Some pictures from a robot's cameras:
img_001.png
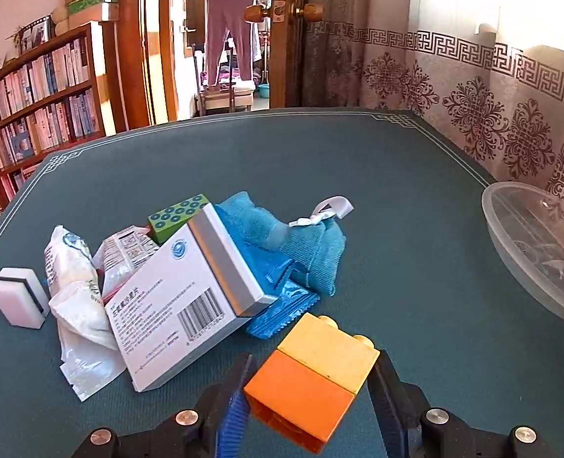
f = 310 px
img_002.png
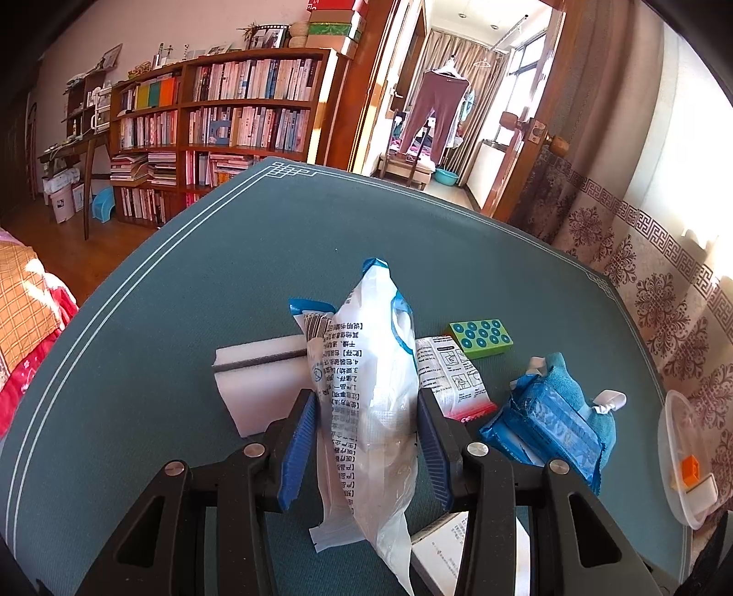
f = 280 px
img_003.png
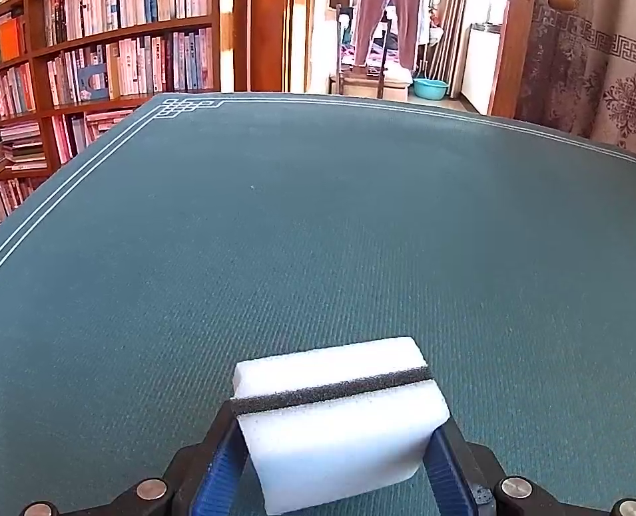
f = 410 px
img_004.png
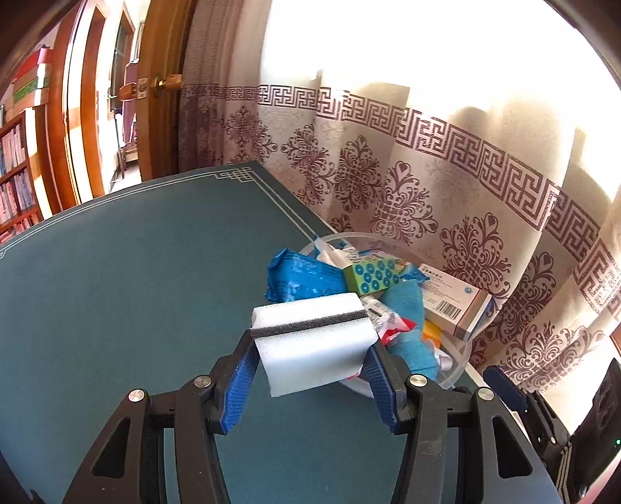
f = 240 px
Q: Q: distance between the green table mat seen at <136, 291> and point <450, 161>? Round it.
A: The distance is about 16 inches.
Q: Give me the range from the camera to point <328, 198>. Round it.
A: Point <328, 198> sits about 15 inches away.
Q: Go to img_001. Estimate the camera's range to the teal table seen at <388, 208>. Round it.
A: About 12 inches from the camera.
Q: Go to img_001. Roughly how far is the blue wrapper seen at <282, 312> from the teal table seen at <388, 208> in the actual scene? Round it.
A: 7 inches or so.
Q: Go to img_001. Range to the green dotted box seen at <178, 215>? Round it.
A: Estimated at 11 inches.
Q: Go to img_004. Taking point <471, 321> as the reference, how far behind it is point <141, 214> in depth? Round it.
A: It's 5 inches farther away.
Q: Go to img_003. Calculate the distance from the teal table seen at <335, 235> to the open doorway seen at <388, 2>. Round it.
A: ~104 inches
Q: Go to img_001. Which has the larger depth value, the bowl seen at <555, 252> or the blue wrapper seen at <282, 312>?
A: Probably the bowl.
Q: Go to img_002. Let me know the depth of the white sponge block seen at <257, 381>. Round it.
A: It's roughly 5 inches from the lens.
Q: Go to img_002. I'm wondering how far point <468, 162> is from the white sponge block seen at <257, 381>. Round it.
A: Somewhere around 174 inches.
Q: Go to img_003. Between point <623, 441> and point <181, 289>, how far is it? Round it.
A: About 9 inches.
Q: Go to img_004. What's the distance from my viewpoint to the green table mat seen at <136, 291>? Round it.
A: It's roughly 9 inches from the lens.
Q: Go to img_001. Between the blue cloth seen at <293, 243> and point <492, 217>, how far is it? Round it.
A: About 8 inches.
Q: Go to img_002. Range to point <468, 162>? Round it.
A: The camera is 138 inches from point <468, 162>.
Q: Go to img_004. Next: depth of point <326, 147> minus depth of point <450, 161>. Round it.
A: It's 3 inches farther away.
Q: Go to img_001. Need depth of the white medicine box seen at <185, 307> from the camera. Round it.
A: Around 6 inches.
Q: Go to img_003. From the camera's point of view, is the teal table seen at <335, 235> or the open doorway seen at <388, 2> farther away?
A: It's the open doorway.
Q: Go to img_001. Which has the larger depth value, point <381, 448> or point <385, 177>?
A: Point <385, 177>.
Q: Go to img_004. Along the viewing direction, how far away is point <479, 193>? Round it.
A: 8 inches.
